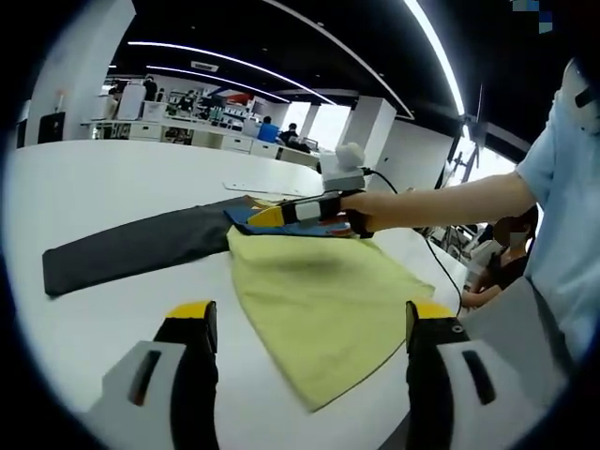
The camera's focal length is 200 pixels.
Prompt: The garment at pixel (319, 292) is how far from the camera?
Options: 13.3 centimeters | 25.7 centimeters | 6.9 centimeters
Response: 25.7 centimeters

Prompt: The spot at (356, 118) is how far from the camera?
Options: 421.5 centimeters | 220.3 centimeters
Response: 421.5 centimeters

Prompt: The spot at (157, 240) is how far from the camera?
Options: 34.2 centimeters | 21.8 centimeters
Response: 21.8 centimeters

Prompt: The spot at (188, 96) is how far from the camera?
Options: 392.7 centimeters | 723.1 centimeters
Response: 392.7 centimeters

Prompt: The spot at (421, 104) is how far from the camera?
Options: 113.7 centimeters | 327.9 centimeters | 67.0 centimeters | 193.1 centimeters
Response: 327.9 centimeters

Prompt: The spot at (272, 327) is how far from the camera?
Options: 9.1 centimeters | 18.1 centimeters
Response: 18.1 centimeters

